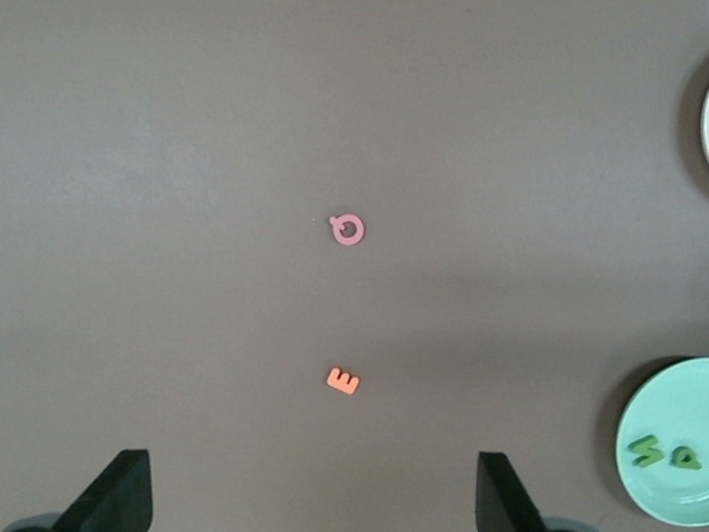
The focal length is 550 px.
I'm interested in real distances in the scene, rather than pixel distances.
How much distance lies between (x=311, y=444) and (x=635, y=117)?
0.513 meters

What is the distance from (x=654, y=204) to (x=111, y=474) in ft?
2.113

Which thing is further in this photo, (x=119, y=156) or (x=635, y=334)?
(x=635, y=334)

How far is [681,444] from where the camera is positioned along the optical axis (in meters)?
0.646

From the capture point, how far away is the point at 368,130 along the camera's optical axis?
0.595m

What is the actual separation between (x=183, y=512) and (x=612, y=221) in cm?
58.5

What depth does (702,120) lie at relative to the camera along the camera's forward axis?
60.3 cm

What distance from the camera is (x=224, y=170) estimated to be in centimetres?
58.8

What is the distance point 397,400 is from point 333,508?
14.6cm

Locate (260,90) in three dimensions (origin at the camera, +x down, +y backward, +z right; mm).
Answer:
(-185, -583, -99)

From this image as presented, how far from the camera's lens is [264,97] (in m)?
0.584

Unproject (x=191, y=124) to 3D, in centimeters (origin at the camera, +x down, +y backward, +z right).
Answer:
(-14.9, -58.1, -17.1)

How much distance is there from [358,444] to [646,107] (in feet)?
1.624

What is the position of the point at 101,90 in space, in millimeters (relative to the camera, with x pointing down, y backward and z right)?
(-183, -572, -263)

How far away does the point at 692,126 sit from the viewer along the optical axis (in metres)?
0.621

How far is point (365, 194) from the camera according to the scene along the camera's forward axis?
60.1cm

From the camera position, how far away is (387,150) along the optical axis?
0.598 metres

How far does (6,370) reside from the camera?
0.588 m

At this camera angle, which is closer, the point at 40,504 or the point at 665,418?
the point at 40,504

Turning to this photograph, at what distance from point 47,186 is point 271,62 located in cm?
26.9
